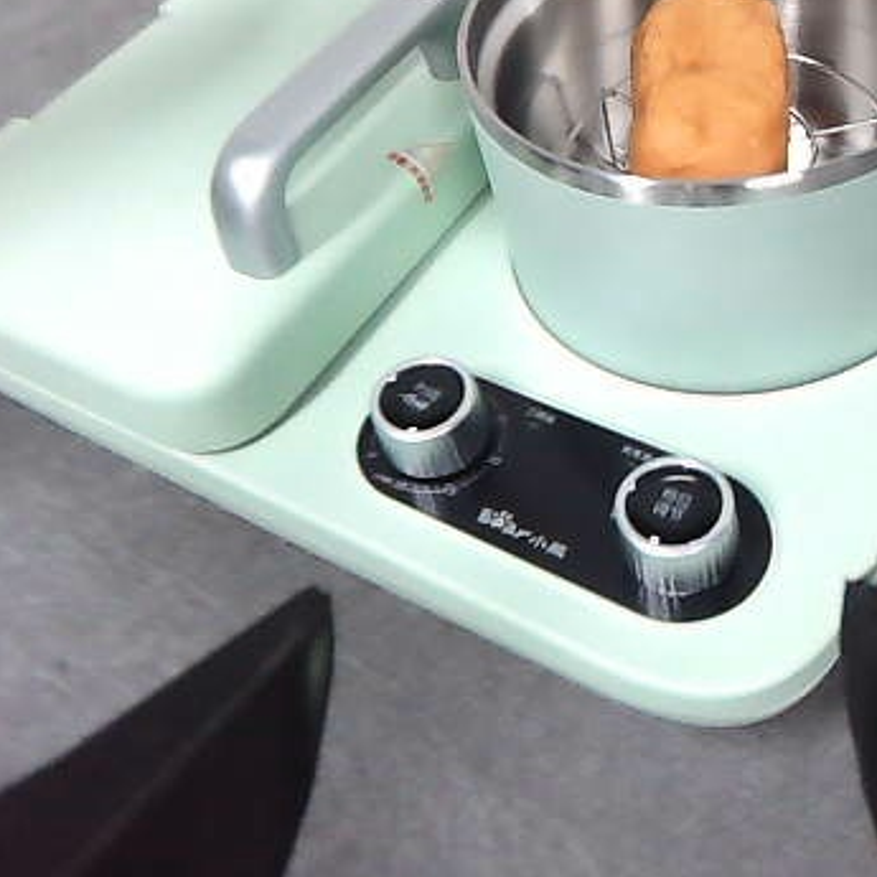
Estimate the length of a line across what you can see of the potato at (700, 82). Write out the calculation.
True size ≈ 4.4 cm
Edges: (634, 82), (789, 82)
Apparent size = 789 - 634 = 155 px
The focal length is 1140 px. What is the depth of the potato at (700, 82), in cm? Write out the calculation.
Depth = focal length · true size / apparent size = 1140 · 4.4 / 155 = 32.4 cm
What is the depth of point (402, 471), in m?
0.35
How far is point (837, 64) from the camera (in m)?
0.39
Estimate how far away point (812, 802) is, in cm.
32.4
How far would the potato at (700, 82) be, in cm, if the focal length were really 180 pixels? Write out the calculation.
Depth = focal length · true size / apparent size = 180 · 4.4 / 155 = 5.1 cm
